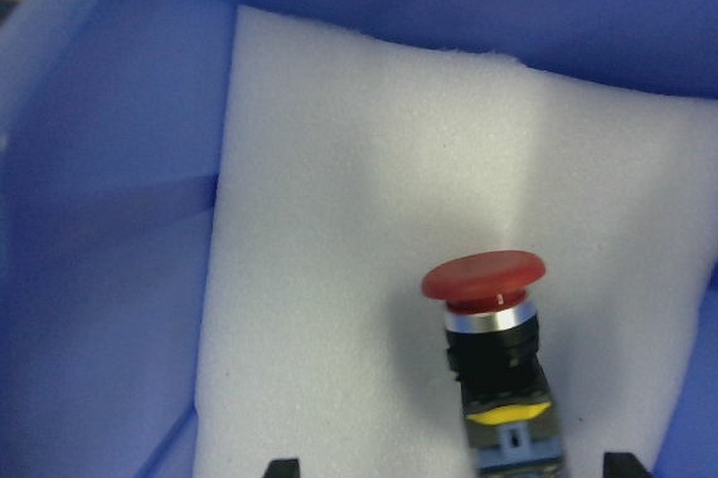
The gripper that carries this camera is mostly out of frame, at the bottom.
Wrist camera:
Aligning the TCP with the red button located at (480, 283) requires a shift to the right.
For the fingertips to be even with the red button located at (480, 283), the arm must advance 2 centimeters.
